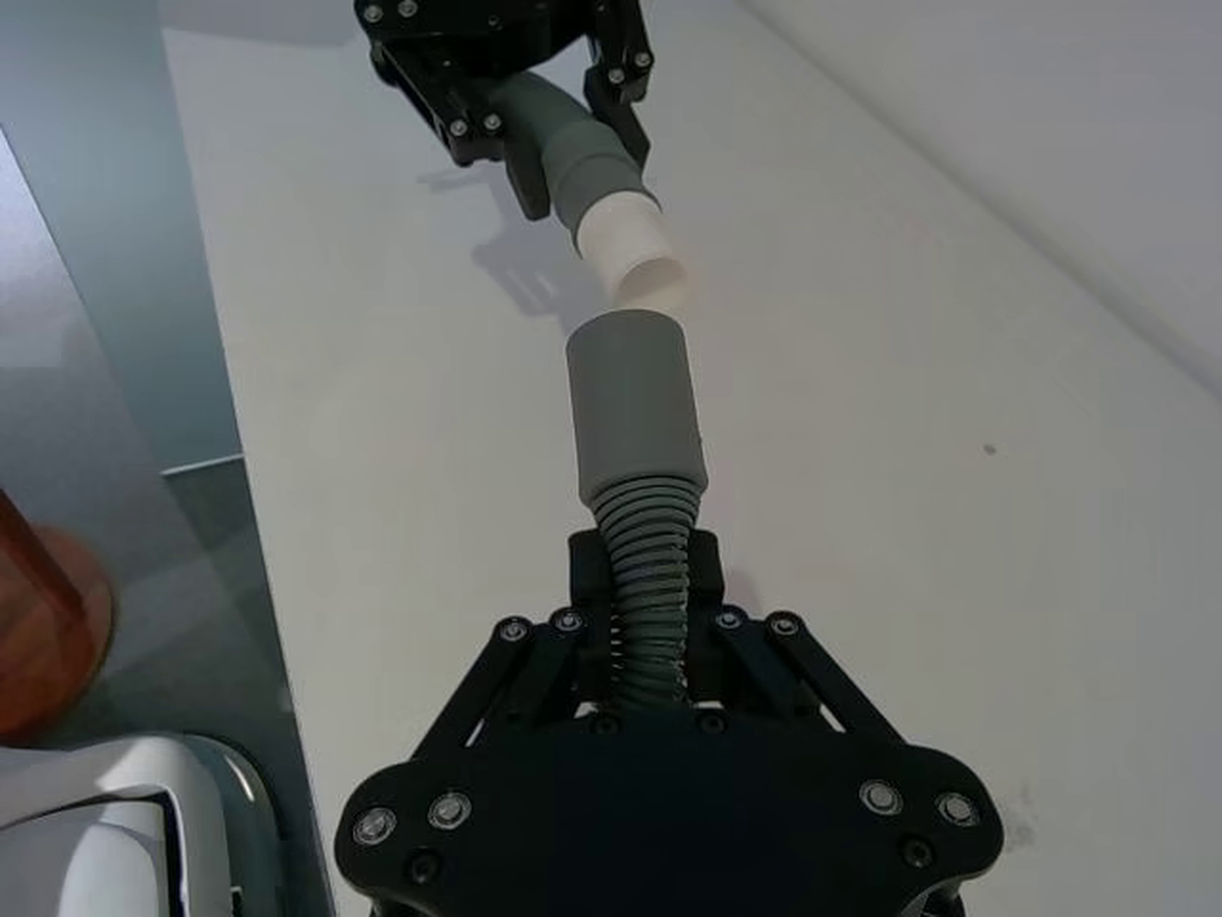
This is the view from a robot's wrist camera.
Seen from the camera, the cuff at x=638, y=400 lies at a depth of seventeen centimetres.
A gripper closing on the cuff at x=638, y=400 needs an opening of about three centimetres.
